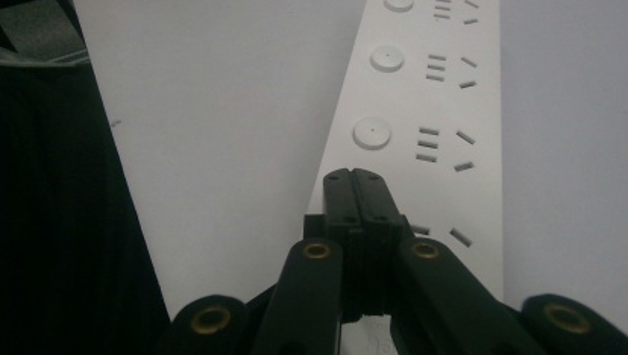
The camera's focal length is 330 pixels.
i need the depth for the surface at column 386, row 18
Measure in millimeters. 162 millimeters
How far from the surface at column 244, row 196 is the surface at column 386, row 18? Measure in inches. 4.4 inches
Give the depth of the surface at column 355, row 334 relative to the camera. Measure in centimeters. 8.1 centimeters
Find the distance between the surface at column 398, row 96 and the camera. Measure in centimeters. 13.8 centimeters
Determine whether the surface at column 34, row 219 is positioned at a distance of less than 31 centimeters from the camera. Yep
